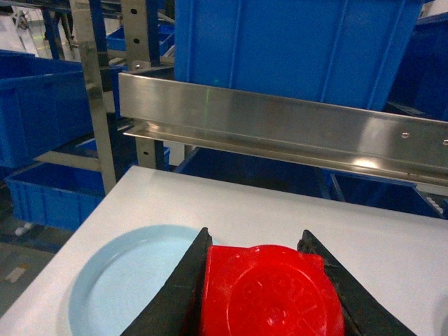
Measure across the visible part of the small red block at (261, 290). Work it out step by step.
Actual size ≈ 3.1 cm
Edges: (204, 290), (335, 290)
Apparent size = 335 - 204 = 131 px
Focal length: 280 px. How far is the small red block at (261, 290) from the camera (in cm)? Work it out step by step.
Distance = focal length * actual size / apparent size = 280 * 3.1 / 131 = 6.6 cm
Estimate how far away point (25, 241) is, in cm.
96.6
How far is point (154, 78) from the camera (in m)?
0.439
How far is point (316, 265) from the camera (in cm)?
7.0
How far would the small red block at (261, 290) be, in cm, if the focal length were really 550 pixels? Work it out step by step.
Distance = focal length * actual size / apparent size = 550 * 3.1 / 131 = 13.0 cm
